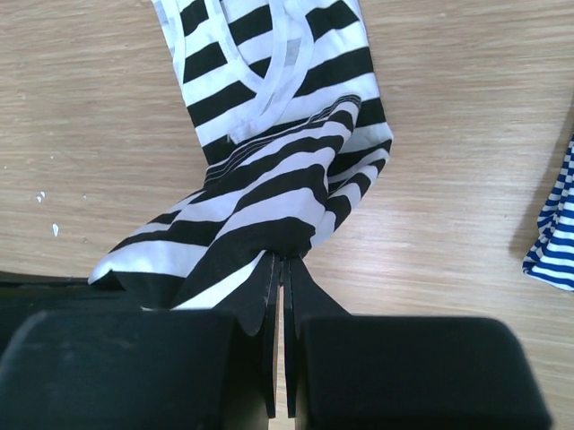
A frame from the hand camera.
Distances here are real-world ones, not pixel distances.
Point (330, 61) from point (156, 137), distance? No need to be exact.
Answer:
19 cm
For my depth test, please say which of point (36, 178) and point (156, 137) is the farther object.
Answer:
point (36, 178)
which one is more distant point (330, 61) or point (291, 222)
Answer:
point (330, 61)
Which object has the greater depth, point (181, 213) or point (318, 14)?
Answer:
point (318, 14)
